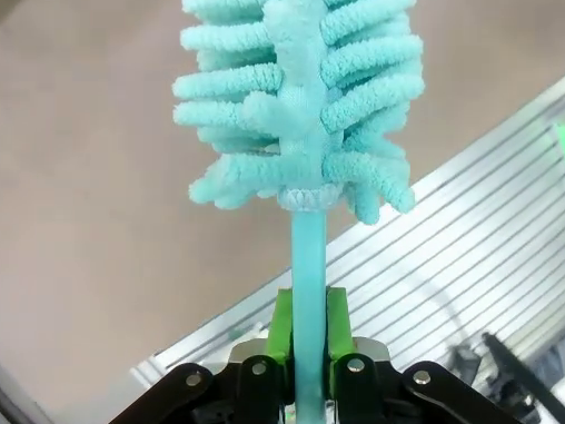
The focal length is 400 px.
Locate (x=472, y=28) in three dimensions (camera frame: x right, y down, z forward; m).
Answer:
(0.215, -0.212, 0.395)

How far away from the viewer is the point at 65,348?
463 millimetres

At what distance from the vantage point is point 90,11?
1.232 ft

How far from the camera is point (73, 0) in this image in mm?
371

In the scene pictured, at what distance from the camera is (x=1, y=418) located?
1461 mm

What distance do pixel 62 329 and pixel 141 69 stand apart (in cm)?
33.7

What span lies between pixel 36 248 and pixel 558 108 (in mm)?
813

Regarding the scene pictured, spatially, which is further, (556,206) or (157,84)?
(556,206)

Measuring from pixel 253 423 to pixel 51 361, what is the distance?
0.514 m

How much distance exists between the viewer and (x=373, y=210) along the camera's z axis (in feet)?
0.376

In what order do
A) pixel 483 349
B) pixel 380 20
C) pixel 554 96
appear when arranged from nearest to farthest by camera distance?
1. pixel 380 20
2. pixel 554 96
3. pixel 483 349

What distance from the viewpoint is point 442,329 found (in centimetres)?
63.6

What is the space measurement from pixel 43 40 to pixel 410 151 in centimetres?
43.9

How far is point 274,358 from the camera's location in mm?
116

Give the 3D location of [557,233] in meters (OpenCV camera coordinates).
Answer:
(0.492, 0.038, 0.607)

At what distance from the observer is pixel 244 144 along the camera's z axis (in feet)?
0.336

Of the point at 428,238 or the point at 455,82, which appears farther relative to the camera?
the point at 428,238

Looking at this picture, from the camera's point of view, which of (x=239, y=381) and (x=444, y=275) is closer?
(x=239, y=381)

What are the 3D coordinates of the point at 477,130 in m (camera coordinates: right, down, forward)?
(0.223, -0.094, 0.420)

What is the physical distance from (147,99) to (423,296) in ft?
1.647

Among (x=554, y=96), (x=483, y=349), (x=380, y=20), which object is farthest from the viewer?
(x=483, y=349)

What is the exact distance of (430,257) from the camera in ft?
1.988
